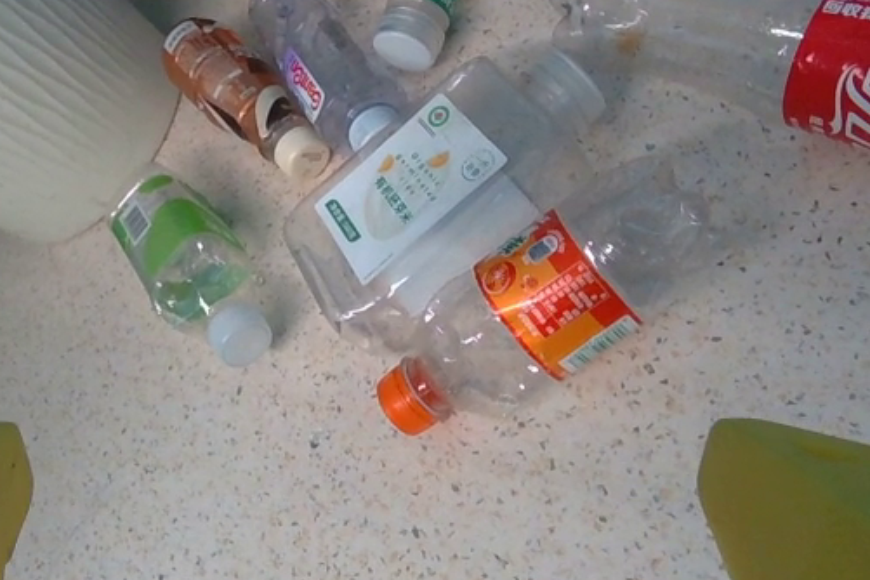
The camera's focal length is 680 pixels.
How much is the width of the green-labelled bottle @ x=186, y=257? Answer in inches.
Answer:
2.4
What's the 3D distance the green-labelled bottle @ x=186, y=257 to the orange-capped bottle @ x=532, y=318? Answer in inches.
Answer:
8.0
